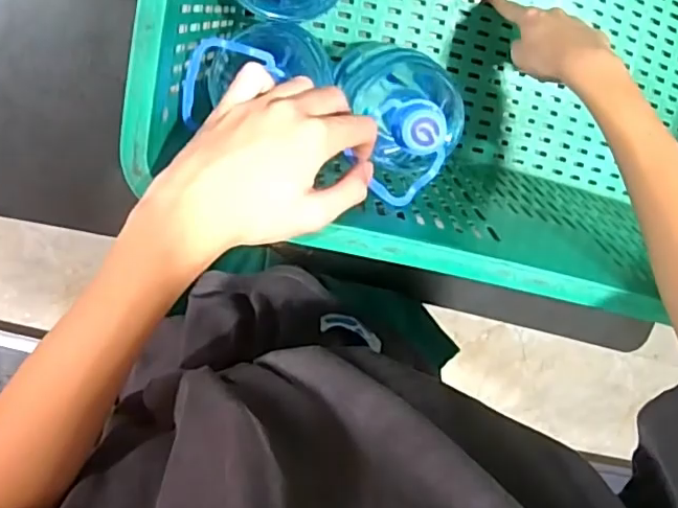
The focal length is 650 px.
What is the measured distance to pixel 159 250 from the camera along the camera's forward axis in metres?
0.34

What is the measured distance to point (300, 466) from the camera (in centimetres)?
32.4

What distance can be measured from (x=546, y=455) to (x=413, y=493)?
0.312ft

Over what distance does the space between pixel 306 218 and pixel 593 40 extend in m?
0.30

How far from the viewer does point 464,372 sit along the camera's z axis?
1.65m

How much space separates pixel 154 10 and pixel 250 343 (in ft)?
0.85

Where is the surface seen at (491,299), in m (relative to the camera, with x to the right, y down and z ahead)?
(0.178, 0.050, 0.741)

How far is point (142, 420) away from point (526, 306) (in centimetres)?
48.4

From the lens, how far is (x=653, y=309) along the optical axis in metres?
0.42

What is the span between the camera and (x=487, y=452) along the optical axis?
1.188 feet

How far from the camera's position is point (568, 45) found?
0.48m

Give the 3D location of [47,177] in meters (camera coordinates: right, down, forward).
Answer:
(-0.325, -0.094, 0.673)

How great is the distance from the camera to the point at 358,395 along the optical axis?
380 mm

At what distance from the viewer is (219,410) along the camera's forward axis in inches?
13.71

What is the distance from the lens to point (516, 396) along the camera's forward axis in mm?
1686

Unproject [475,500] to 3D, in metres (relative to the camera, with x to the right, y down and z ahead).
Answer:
(0.068, 0.116, 0.290)
